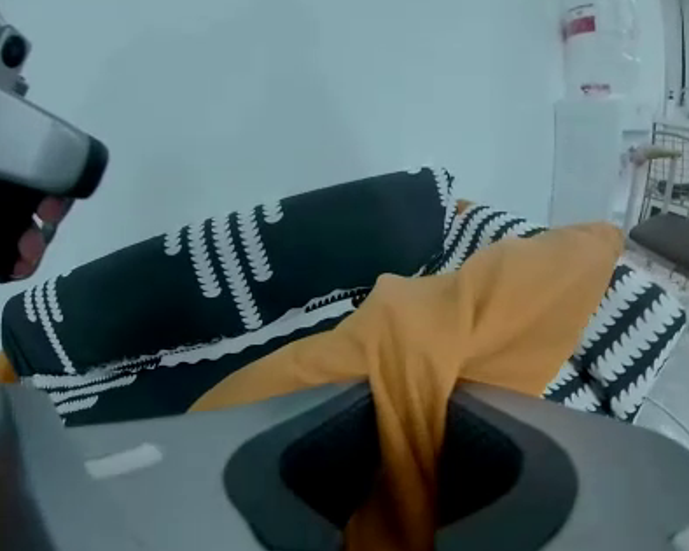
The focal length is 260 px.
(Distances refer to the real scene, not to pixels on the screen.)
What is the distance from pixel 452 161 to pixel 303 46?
1.732 ft

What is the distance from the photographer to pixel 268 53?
50.6 cm

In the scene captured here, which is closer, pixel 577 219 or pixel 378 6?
pixel 378 6

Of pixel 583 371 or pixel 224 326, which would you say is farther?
pixel 224 326

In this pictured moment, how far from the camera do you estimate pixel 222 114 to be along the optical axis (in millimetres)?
558

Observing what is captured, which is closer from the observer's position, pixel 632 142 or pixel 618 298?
pixel 618 298

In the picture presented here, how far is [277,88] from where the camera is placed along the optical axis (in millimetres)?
550

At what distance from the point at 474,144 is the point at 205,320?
0.925 m

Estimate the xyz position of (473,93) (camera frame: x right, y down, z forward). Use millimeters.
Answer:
(369, -551, 615)

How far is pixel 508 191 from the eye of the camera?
794 millimetres

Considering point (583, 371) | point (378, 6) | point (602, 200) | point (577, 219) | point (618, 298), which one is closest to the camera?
point (618, 298)

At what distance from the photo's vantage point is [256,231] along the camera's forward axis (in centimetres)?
63.2

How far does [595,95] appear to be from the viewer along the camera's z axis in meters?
0.503

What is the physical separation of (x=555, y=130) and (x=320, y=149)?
881 mm

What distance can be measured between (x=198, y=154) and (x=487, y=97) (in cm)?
84.0

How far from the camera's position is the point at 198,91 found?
0.522m

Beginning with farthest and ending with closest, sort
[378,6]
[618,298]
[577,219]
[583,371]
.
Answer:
[577,219] > [378,6] > [583,371] > [618,298]

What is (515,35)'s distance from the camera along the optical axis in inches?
20.70

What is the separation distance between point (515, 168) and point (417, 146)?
408 millimetres

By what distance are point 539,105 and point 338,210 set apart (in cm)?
82.2

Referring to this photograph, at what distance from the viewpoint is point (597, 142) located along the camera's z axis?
55.1 centimetres

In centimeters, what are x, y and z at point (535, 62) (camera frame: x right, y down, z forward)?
(62.7, -73.5, 57.2)

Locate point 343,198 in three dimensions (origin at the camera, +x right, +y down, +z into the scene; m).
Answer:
(-0.006, -0.194, 0.654)
